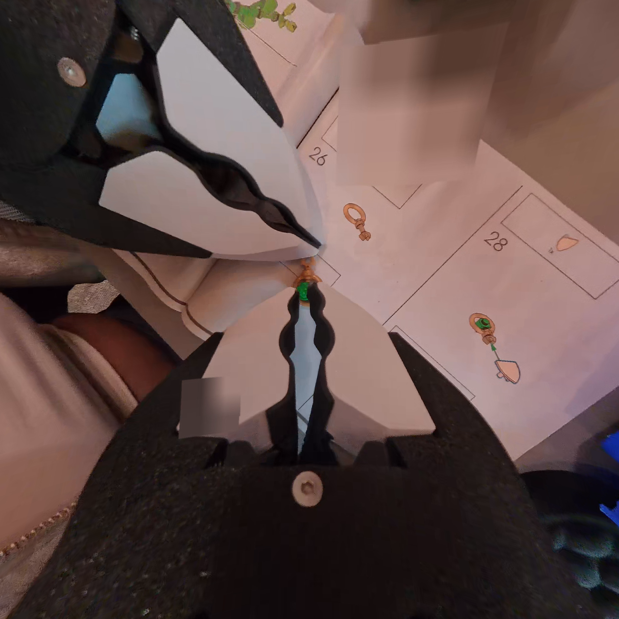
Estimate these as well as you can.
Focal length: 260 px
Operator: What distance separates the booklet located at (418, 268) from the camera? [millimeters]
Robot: 135 millimeters
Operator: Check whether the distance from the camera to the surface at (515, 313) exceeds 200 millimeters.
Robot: no
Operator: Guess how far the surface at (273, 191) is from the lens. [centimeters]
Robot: 11.0 centimeters
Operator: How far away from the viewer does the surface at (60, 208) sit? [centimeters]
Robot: 8.6 centimeters
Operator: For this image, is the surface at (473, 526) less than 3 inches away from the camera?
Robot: yes
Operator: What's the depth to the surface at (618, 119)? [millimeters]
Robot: 111 millimeters
